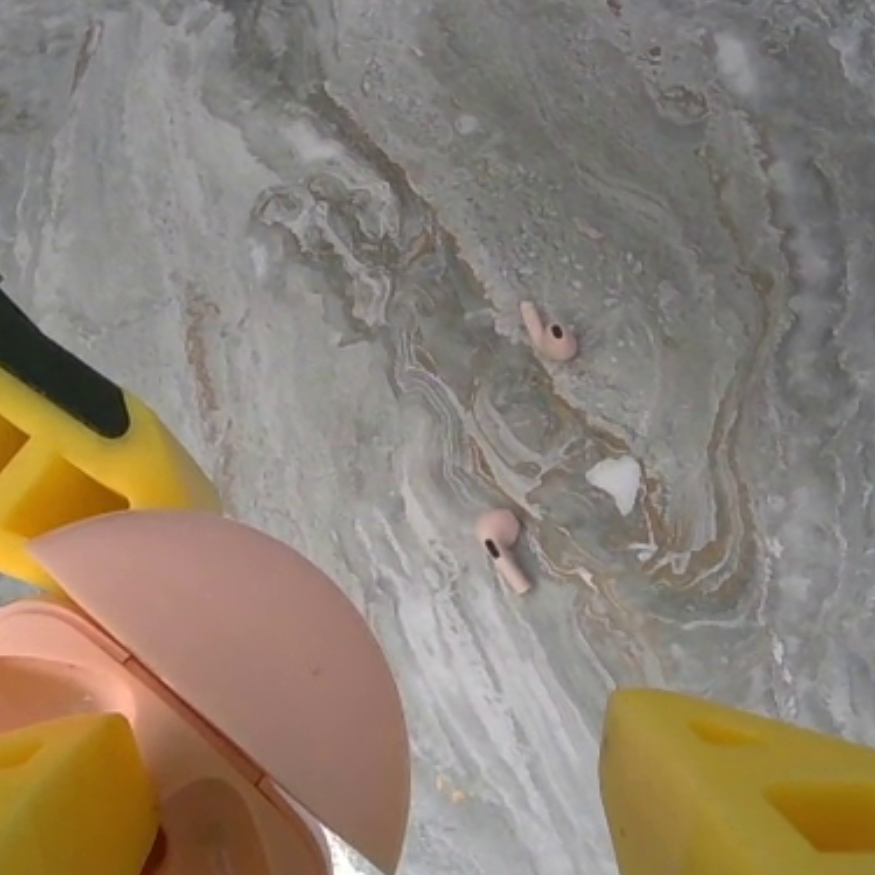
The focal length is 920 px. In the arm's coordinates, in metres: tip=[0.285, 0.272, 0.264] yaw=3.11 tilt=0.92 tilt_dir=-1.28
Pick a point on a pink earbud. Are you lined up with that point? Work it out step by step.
Pink earbud: pixel (498, 530)
Going straight down, the gripper lands at: (359, 737)
Gap right in the image ≈ -0.043 m (as if seen from straight overhead; perspective puts the point's pixel right of the landing spot)
Gap up in the image ≈ 0.081 m
Image right, in the arm's axes = (cos(yaw), sin(yaw)) = (cos(3.11), sin(3.11)) = (-1.000, 0.032)
Image up, in the arm's axes = (-sin(yaw), cos(yaw)) = (-0.032, -1.000)
Move = gap right · image right + gap up · image up = -0.043 · (-1.000, 0.032) + 0.081 · (-0.032, -1.000) = (0.040, -0.082) m
New position = tip + move = (0.285, 0.272) + (0.040, -0.082) = (0.325, 0.190) m
Length of the move = √(0.040² + (-0.082)²) = 0.091 m
Lined up (within 0.02 m)? 0.091 ≥ 0.02, so no
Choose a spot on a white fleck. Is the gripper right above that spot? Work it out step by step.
White fleck: pixel (617, 474)
Going straight down, the gripper lands at: (359, 737)
Gap right in the image ≈ 0.002 m
Gap up in the image ≈ 0.098 m
Image right, in the arm's axes = (cos(yaw), sin(yaw)) = (cos(3.11), sin(3.11)) = (-1.000, 0.032)
Image up, in the arm's axes = (-sin(yaw), cos(yaw)) = (-0.032, -1.000)
Move = gap right · image right + gap up · image up = 0.002 · (-1.000, 0.032) + 0.098 · (-0.032, -1.000) = (-0.005, -0.098) m
New position = tip + move = (0.285, 0.272) + (-0.005, -0.098) = (0.280, 0.174) m
Length of the move = √((-0.005)² + (-0.098)²) = 0.098 m
Lined up (within 0.02 m)? 0.098 ≥ 0.02, so no
